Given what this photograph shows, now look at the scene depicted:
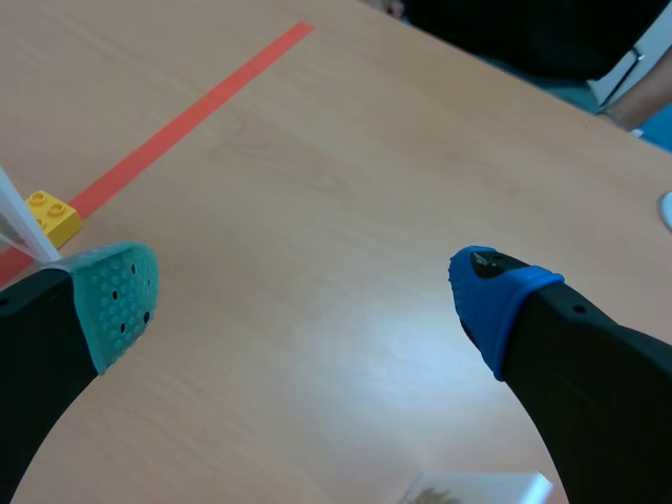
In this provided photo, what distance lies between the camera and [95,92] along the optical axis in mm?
361

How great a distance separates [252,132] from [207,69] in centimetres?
9.4

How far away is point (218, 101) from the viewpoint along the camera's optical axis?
1.257ft

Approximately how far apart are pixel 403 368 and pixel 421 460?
0.059 metres

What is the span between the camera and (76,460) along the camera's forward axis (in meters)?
0.226

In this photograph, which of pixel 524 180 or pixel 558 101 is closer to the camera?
pixel 524 180

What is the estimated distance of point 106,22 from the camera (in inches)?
16.15

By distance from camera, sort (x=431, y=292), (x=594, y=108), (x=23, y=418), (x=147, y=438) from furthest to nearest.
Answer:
(x=594, y=108)
(x=431, y=292)
(x=147, y=438)
(x=23, y=418)

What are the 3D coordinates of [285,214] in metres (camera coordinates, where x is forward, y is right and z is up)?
(0.333, -0.047, 0.028)

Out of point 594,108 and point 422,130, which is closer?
point 422,130

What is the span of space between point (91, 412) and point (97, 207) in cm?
14.8

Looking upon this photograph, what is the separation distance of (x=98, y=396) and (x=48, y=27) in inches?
14.34

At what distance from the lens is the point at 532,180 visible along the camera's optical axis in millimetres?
406

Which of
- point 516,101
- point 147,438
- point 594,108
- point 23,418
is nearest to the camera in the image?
point 23,418

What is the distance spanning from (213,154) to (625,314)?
37.4cm

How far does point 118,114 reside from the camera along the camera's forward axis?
35.3 centimetres

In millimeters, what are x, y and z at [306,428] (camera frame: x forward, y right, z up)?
(255, -23, -112)

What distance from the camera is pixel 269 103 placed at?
1.291ft

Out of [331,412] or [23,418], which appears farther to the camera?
[331,412]

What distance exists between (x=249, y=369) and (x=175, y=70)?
0.298 meters

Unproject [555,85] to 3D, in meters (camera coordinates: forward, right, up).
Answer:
(0.687, 0.360, 0.278)

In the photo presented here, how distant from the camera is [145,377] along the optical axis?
0.253 m

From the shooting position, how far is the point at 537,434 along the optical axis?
0.912 ft
